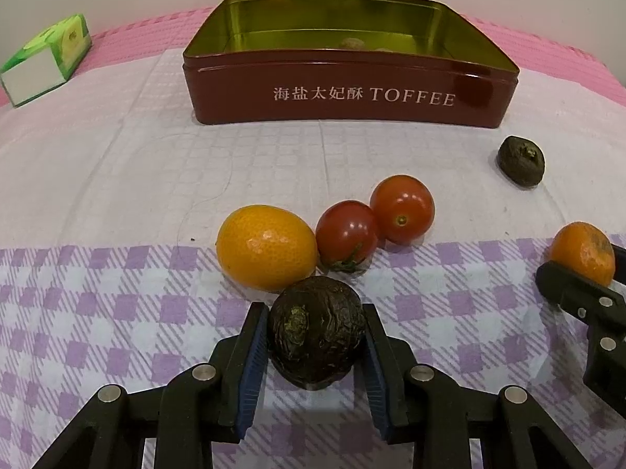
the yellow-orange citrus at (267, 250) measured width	39 mm
